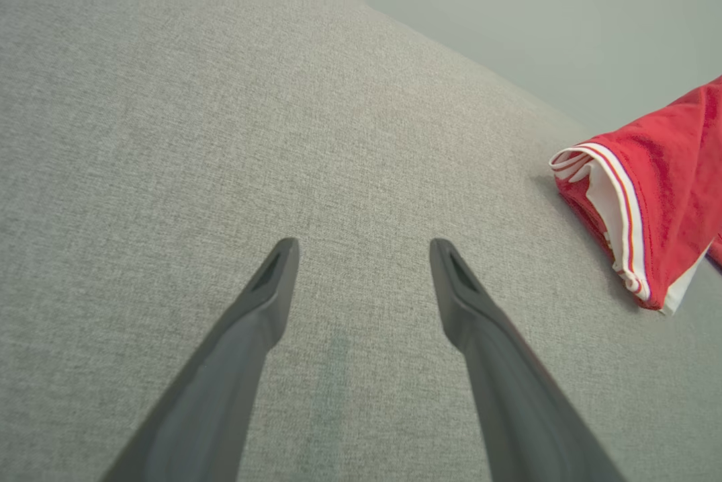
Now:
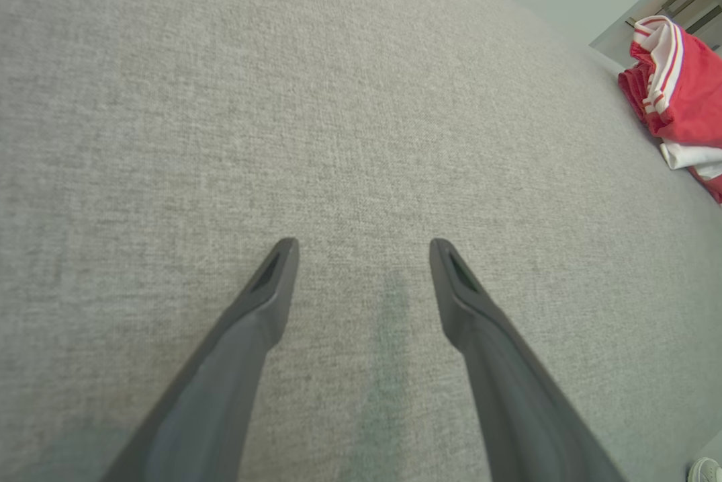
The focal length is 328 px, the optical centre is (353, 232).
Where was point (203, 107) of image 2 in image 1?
[369, 160]
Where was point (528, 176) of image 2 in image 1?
[556, 234]
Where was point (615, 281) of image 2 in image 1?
[621, 322]
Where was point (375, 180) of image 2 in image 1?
[454, 215]
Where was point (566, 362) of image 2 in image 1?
[574, 362]
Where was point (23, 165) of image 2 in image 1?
[295, 173]
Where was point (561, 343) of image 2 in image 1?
[571, 348]
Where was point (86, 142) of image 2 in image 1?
[320, 168]
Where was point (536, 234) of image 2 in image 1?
[558, 272]
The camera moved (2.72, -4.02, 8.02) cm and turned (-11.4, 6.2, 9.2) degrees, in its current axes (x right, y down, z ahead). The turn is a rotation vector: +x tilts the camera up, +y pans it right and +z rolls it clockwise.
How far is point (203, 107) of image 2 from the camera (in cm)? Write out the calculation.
In image 1: (369, 160)
Lens distortion: small
Corrected for the turn = (369, 160) rotated by (11.4, -6.2, -9.2) degrees = (315, 89)
Parallax in x = 315 - 203 = 112 px
Pixels from centre = 315 - 353 = -38 px
Depth = (focal length × move right - pixels from centre × move ahead) / parallax = (328 × 2.72 - (-38) × 8.02) / 112 = (892.16 - (-304.76)) / 112 = 1196.92 / 112 = 10.7 cm
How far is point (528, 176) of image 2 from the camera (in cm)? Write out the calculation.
In image 1: (556, 234)
Lens distortion: small
Corrected for the turn = (556, 234) rotated by (11.4, -6.2, -9.2) degrees = (507, 141)
Parallax in y = 141 - 176 = -35 px
Pixels from centre = 141 - 232 = -91 px
Depth = (focal length × move down - pixels from centre × move ahead) / parallax = (328 × (-4.02) - (-91) × 8.02) / (-35) = (-1318.56 - (-729.82)) / (-35) = -588.74 / (-35) = 16.8 cm
